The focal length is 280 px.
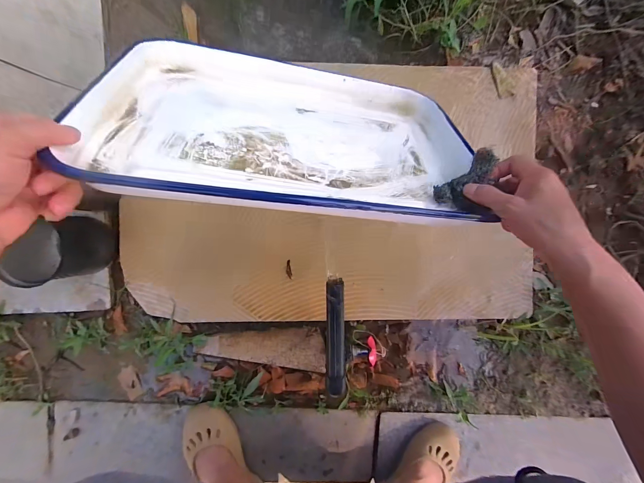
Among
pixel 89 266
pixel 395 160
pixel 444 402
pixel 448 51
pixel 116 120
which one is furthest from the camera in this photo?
pixel 444 402

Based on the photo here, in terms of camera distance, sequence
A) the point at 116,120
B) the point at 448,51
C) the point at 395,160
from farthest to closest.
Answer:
the point at 448,51 > the point at 395,160 > the point at 116,120

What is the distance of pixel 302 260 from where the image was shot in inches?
20.08

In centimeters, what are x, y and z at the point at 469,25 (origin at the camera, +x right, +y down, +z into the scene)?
(26.8, -39.3, 50.9)

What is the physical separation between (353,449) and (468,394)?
0.25 meters

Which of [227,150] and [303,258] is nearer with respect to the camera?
[227,150]

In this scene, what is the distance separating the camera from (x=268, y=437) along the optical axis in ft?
1.77

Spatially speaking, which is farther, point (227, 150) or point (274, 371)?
point (274, 371)

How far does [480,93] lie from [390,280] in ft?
1.26

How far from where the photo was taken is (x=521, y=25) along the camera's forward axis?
51.8 cm

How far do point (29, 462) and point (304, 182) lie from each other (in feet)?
2.44

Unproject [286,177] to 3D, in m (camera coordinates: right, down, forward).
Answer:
(-0.040, -0.072, 0.317)

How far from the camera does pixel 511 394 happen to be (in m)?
0.57

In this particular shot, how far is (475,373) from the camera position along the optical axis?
1.860 ft

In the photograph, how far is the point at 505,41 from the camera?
0.52 meters

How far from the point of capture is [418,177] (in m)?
0.38

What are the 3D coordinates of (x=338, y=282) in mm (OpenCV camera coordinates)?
(23, 55, 379)

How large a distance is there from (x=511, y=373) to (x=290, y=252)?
51.5 cm

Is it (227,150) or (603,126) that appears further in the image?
(603,126)

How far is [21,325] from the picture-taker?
1.621ft

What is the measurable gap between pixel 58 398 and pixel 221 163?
0.58 metres

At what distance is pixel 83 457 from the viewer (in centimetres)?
52.3

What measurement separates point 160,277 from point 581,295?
62.2cm
